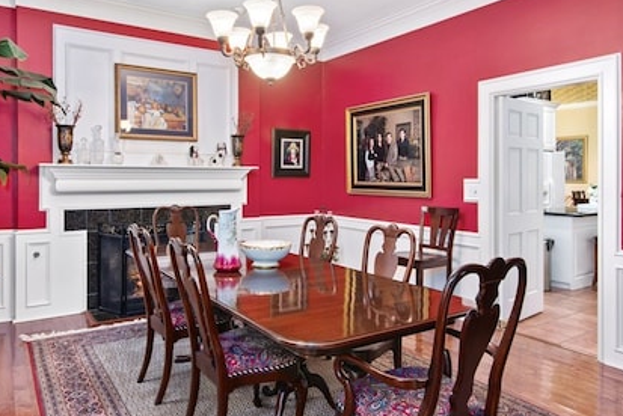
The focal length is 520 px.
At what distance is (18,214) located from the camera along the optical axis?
440 cm

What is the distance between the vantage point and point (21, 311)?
14.4 feet

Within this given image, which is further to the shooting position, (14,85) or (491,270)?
(14,85)

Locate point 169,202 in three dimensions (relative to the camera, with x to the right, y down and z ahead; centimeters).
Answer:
(-139, -5, 510)

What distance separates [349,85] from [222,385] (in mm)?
4324

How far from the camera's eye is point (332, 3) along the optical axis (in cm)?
479

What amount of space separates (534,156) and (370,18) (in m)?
2.02

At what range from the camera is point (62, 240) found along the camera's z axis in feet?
15.0

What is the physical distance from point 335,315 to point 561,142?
7.49 meters

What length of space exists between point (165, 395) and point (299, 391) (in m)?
1.00

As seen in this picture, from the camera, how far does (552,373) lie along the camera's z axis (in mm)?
3342

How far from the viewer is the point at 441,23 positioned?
15.6ft

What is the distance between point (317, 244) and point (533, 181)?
224 centimetres

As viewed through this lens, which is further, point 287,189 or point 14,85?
point 287,189

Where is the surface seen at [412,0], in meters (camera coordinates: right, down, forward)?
(0.88, -1.81, 4.76)

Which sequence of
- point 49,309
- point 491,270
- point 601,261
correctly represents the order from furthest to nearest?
point 49,309 > point 601,261 > point 491,270

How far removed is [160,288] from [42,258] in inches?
95.3

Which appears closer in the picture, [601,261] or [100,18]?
[601,261]

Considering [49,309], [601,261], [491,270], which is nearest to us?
[491,270]

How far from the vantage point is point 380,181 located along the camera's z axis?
5440 millimetres

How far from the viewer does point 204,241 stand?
17.5 ft

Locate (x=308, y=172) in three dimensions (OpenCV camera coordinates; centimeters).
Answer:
(-4, -41, 624)

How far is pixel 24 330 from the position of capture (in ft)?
13.5
